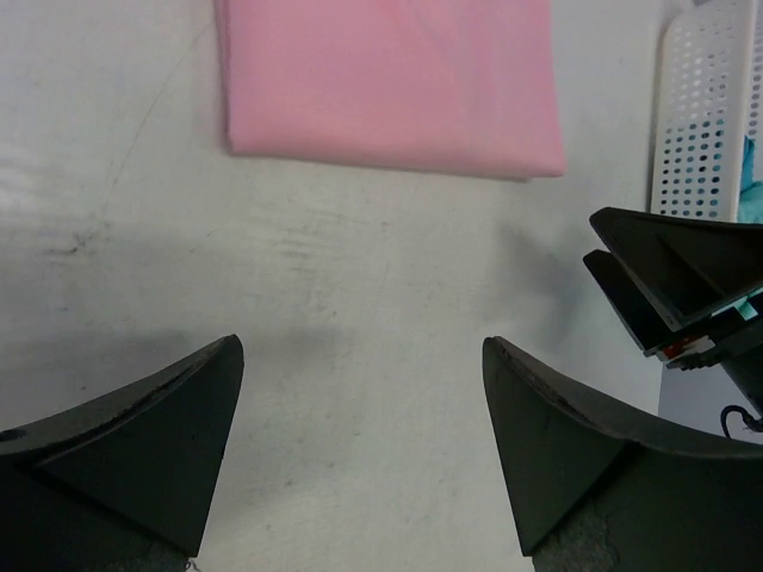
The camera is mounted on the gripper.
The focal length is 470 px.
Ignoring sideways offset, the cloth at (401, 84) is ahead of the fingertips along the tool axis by fourteen centimetres.
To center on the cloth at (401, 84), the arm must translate right.
